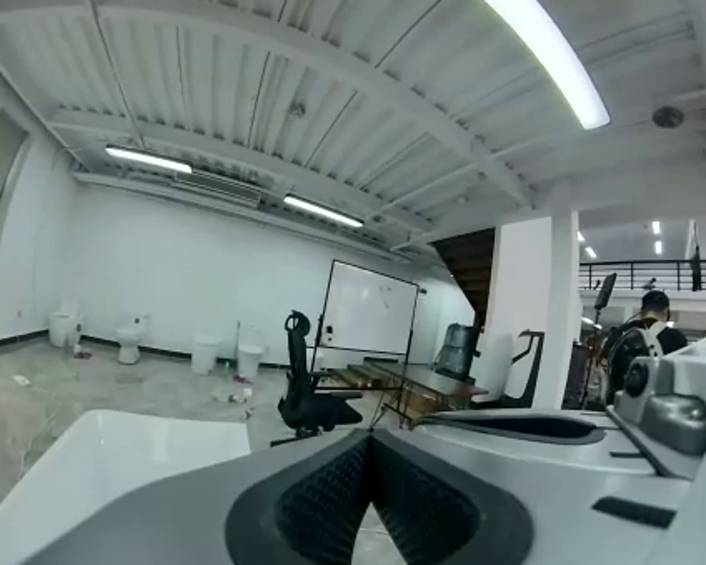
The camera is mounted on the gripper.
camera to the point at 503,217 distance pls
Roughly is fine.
Roughly 2.7 m.
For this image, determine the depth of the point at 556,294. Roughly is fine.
It's about 2.0 m away.
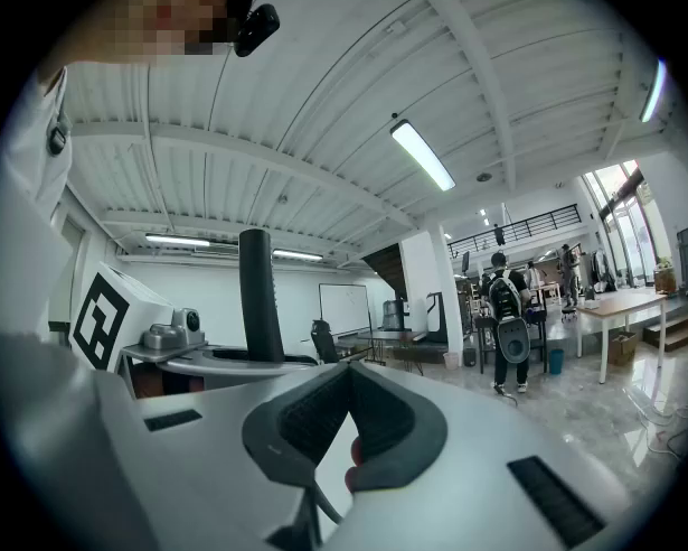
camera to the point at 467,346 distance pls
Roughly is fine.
Roughly 2.5 m.
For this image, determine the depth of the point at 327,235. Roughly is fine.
It's about 3.7 m away.
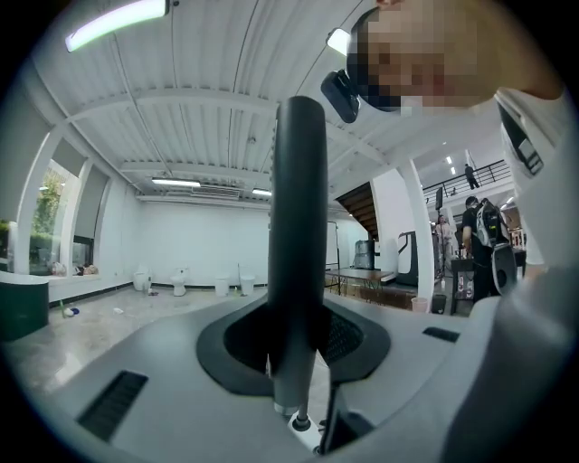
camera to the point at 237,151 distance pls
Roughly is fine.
Roughly 2.2 m.
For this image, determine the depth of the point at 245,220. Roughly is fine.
It's about 4.2 m away.
